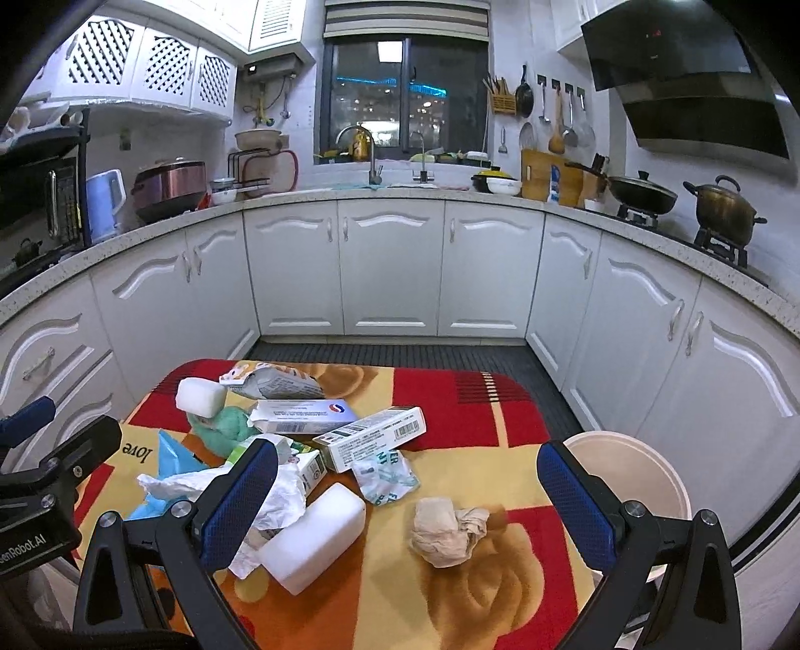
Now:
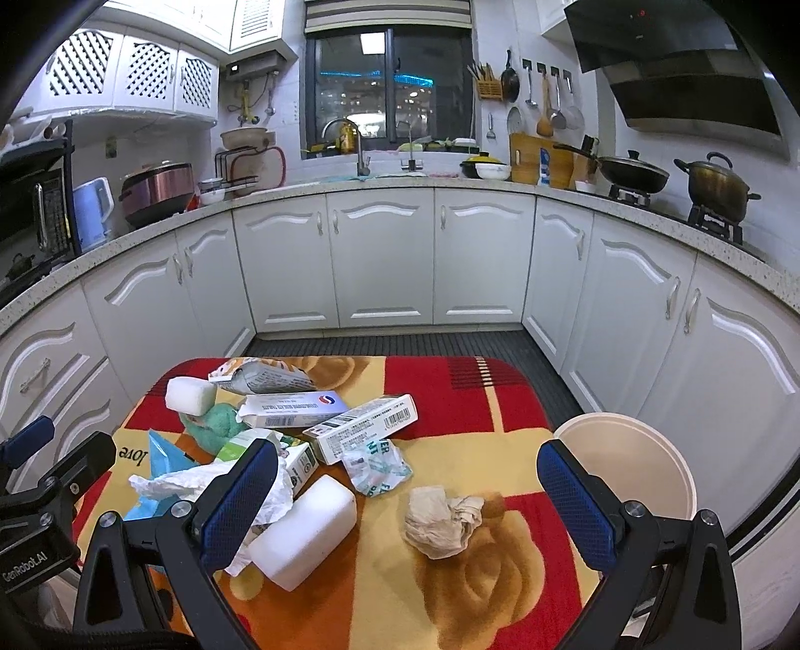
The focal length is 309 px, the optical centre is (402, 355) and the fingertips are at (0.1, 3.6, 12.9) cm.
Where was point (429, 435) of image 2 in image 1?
[436, 448]
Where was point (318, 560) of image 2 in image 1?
[325, 565]
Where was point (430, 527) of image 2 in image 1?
[437, 536]
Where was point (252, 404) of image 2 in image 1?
[263, 409]
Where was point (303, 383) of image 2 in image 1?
[313, 390]
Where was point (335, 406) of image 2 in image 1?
[345, 415]
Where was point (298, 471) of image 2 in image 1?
[307, 477]
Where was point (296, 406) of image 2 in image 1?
[306, 413]
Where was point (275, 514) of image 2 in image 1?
[286, 520]
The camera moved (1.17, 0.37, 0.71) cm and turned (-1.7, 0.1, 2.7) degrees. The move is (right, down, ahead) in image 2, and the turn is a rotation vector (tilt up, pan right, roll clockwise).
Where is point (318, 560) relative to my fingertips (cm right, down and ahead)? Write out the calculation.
Match in image 1: (325, 565)
Lens distortion: too large to triangulate
Estimated depth ≈ 19.0 cm
Right of the camera ≈ -6.3 cm
Down from the camera ≈ 15.5 cm
Offset = (right, down, depth) - fingertips = (-6.3, 15.5, 19.0) - (0.1, 3.6, 12.9) = (-6.4, 11.9, 6.1) cm
Would closing now pinch that exact spot? no
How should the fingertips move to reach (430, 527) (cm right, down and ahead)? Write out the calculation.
Match in image 1: (437, 536)
Lens distortion: too large to triangulate
Estimated depth ≈ 19.8 cm
Right of the camera ≈ 2.0 cm
Down from the camera ≈ 12.4 cm
Offset = (right, down, depth) - fingertips = (2.0, 12.4, 19.8) - (0.1, 3.6, 12.9) = (1.9, 8.8, 6.9) cm
Would closing now pinch that exact spot? no
